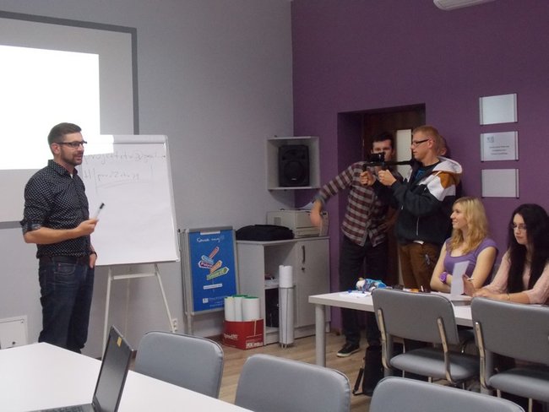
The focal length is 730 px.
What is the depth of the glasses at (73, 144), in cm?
425.0
